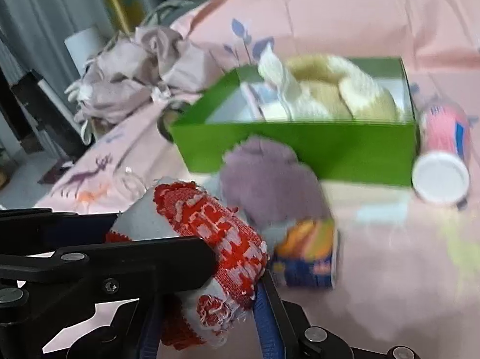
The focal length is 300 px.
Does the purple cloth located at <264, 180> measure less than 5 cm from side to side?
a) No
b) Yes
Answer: a)
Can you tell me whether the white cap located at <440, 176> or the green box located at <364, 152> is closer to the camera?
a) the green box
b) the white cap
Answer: b)
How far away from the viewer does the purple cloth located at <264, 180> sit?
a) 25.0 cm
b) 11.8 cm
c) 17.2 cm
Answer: a)
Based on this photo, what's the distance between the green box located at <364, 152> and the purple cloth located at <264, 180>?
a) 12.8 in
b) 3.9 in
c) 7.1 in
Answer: b)
